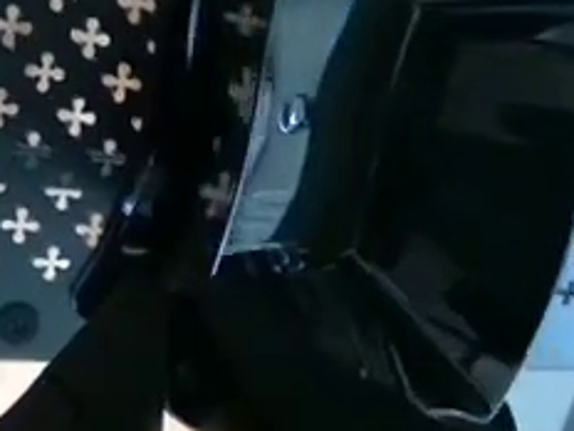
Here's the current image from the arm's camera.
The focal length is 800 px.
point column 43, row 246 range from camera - 160 millimeters
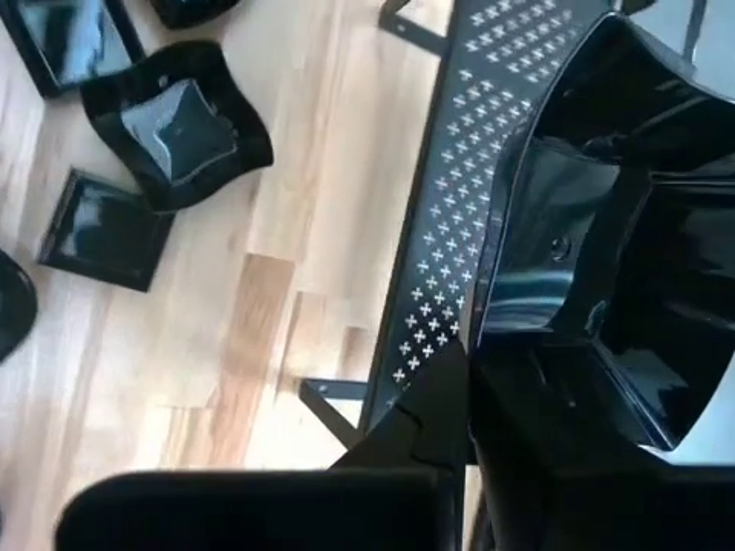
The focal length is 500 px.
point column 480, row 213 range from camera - 290 millimeters
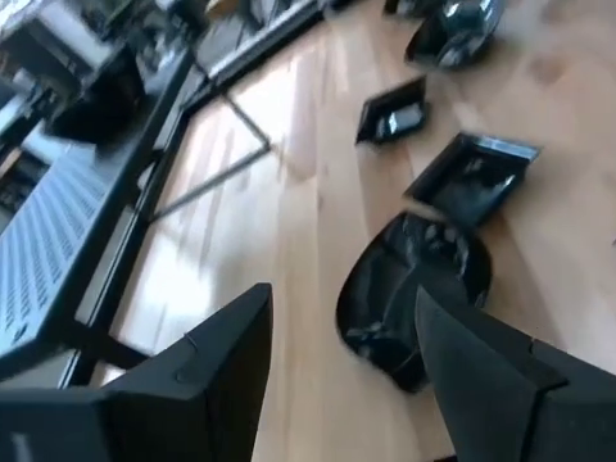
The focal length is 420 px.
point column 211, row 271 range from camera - 409 millimeters
